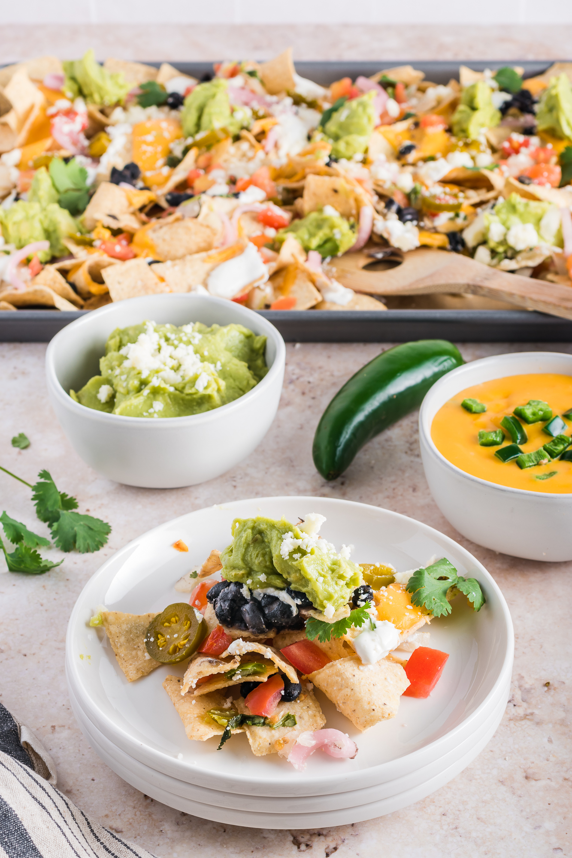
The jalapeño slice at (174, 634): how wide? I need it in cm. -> 2.7
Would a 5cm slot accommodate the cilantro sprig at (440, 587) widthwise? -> yes
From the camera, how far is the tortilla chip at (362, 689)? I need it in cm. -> 46.4
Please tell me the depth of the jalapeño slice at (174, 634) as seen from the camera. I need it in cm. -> 50.3
